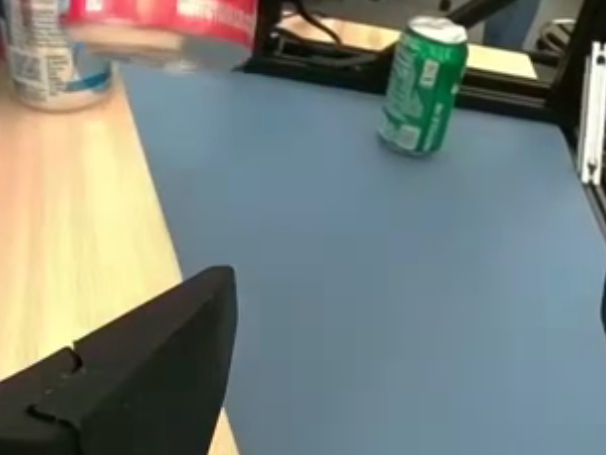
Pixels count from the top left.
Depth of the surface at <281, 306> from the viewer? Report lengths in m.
0.484m
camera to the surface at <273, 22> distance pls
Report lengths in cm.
67.4cm
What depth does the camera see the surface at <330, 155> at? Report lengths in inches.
24.3in
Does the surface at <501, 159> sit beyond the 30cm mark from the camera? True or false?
True
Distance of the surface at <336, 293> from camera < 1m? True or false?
True
